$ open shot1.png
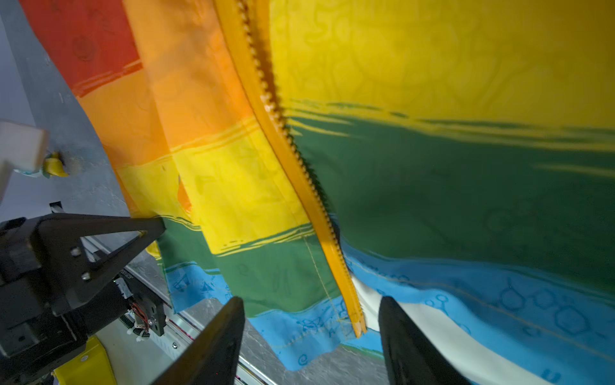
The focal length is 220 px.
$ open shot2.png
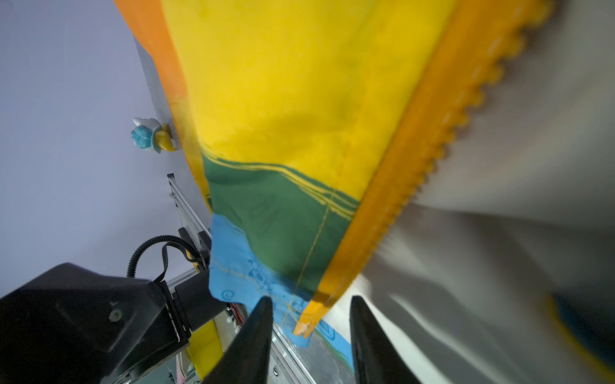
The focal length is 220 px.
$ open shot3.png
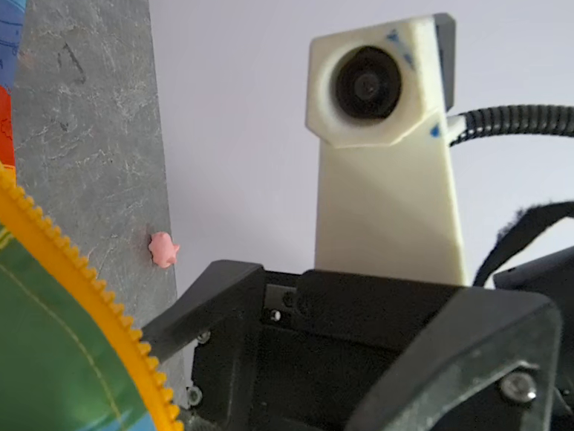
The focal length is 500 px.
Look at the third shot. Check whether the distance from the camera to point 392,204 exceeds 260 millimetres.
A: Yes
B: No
B
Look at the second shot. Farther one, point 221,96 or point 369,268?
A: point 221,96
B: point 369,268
B
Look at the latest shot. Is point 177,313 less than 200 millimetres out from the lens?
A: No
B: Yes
B
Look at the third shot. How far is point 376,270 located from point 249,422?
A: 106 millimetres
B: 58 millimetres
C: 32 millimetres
B
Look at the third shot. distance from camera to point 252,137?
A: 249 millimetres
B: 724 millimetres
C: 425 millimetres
B
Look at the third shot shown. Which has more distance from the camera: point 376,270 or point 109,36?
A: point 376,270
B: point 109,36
B
